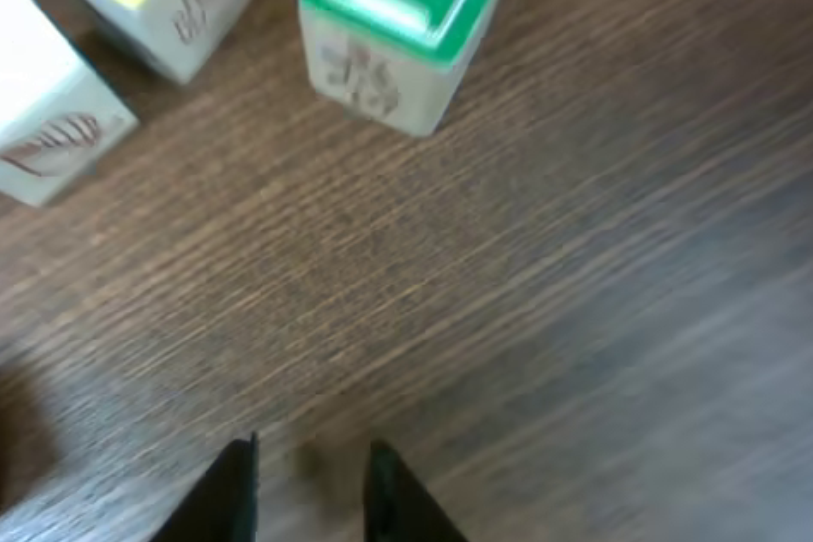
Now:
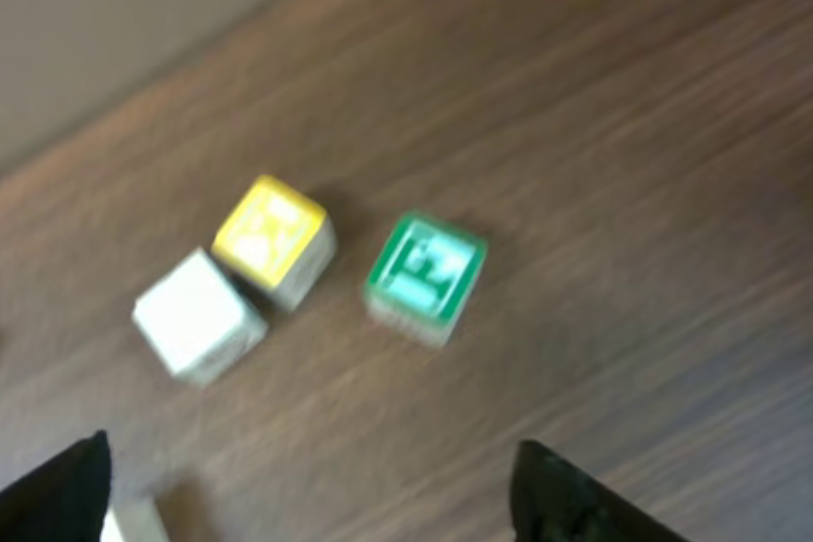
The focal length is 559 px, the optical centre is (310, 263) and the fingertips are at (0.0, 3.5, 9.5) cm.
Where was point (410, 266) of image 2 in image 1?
out of view
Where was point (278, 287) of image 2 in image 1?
[143, 15]
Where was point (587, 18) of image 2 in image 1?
out of view
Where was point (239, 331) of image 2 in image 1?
[79, 95]
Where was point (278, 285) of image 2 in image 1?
[142, 10]
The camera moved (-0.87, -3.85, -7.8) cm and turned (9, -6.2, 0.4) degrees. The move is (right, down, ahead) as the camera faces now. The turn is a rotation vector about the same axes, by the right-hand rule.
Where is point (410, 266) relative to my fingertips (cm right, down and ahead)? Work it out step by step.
In image 1: out of view, so can't triangulate
Depth ≈ 18.0 cm
Right of the camera = (x - centre x) * depth / focal length = (410 - 310) * 18.0 / 559 = 3.2 cm
Down from the camera = (y - centre y) * depth / focal length = (266 - 263) * 18.0 / 559 = 0.1 cm
From the fingertips = (right, down, depth) - fingertips = (3.2, 0.1, 18.0) - (0.0, 3.5, 9.5) = (3.2, -3.4, 8.5) cm
Is that point where the fingertips would close? no
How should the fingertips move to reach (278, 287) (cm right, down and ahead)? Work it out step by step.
In image 1: (143, 15)
Lens distortion: small
Without the rotation = (143, 15) rotated by (-9, 6.2, -0.4) degrees = (213, 120)
Shift in y = 120 - 287 = -167 px
Pixels from centre = 120 - 263 = -143 px
Depth = (focal length * move down - pixels from centre * move ahead) / shift = (559 * (-3.85) - (-143) * (-7.8)) / (-167) = (-2152.15 - 1115.4) / (-167) = -3267.55 / (-167) = 19.6 cm
Right of the camera = (x - centre x) * depth / focal length = (278 - 310) * 19.6 / 559 = -1.1 cm
Down from the camera = (y - centre y) * depth / focal length = (287 - 263) * 19.6 / 559 = 0.8 cm
From the fingertips = (right, down, depth) - fingertips = (-1.1, 0.8, 19.6) - (0.0, 3.5, 9.5) = (-1.1, -2.7, 10.1) cm
Is that point where the fingertips would close? no
